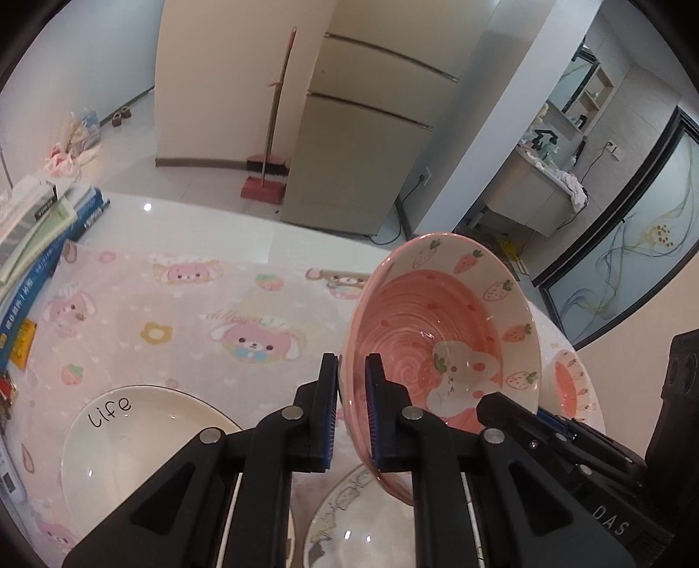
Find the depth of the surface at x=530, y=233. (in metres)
1.891 metres

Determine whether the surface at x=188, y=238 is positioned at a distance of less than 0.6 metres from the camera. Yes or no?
Yes

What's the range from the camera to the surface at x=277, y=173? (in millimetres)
1279 millimetres

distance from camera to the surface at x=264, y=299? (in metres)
0.272 metres

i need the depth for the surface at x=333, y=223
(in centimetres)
133.5 centimetres

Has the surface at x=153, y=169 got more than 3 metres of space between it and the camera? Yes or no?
No

